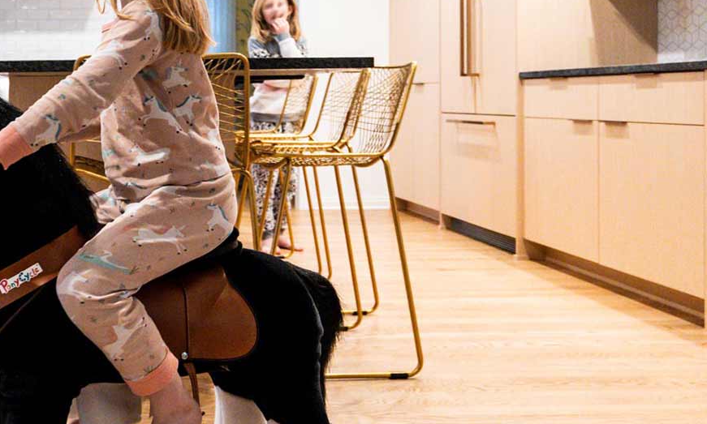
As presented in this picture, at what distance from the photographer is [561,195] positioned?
5138 millimetres

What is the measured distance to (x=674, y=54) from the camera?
547 centimetres

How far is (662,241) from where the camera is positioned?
4.09 m

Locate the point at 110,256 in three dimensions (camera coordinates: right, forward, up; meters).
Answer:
(-0.34, 1.53, -0.06)

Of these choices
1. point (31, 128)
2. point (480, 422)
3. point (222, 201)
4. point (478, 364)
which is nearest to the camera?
point (31, 128)

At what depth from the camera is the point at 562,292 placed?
4.62 meters

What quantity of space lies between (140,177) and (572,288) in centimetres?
333

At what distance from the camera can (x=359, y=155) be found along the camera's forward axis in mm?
3020

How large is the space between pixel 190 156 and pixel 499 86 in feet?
14.6

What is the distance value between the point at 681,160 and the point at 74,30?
510cm

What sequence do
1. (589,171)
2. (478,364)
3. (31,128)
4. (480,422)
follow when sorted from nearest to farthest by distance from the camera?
(31,128)
(480,422)
(478,364)
(589,171)

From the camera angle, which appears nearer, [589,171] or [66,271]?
[66,271]

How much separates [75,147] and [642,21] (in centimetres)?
347

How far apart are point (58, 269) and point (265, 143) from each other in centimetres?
176

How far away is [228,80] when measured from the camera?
2.76 m

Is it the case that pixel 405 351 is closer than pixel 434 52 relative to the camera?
Yes

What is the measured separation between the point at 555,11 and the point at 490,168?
899 mm

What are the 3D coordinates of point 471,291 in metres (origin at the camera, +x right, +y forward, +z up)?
(0.47, 4.60, -0.32)

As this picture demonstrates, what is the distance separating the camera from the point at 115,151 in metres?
1.69

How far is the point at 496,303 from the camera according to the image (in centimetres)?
431

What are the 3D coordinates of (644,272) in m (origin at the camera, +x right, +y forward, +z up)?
(1.06, 4.25, -0.22)

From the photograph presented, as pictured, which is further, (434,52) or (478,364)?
(434,52)

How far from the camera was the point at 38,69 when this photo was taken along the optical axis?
9.66 feet
